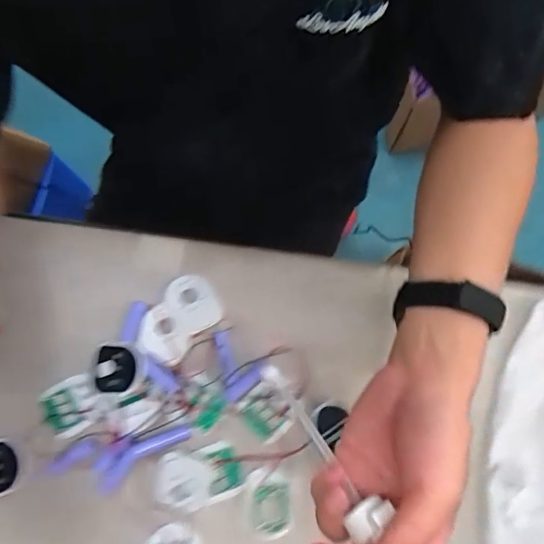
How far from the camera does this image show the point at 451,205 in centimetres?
36.9

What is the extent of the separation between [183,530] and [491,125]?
1.398 feet

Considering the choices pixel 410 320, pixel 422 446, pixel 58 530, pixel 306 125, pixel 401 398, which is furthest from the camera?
pixel 306 125

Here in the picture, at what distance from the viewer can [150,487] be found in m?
0.446

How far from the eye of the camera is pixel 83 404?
1.514 ft

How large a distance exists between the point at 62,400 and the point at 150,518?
0.444 ft

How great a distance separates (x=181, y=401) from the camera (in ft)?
1.493

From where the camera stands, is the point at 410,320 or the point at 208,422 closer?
the point at 410,320

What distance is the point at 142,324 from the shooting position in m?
0.469

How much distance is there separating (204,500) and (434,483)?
0.251 metres

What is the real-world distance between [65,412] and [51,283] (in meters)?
0.123

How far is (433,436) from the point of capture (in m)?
0.268

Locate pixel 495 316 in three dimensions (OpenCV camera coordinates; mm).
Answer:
(148, 30, 324)

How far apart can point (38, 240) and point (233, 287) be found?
19.1cm

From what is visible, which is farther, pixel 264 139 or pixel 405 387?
pixel 264 139

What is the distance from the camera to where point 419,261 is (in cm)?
36.3

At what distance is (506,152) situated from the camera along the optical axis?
37.6 cm

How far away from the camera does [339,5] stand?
29.5 centimetres

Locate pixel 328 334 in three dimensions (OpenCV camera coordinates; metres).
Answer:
(0.054, 0.061, 0.475)

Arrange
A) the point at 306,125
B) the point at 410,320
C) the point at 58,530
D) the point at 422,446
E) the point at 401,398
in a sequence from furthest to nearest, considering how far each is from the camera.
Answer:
the point at 306,125
the point at 58,530
the point at 410,320
the point at 401,398
the point at 422,446

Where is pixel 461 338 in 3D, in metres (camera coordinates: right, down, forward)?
(0.119, 0.042, 0.308)

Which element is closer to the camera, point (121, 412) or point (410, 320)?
point (410, 320)

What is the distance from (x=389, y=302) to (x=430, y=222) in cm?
12.1
